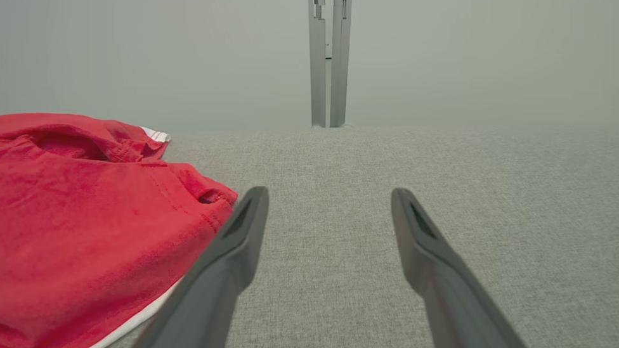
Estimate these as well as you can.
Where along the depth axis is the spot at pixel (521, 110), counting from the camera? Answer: 74 cm
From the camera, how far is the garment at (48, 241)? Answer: 20 cm
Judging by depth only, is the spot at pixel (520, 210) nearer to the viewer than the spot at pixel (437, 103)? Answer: yes
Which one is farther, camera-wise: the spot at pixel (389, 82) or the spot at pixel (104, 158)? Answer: the spot at pixel (389, 82)
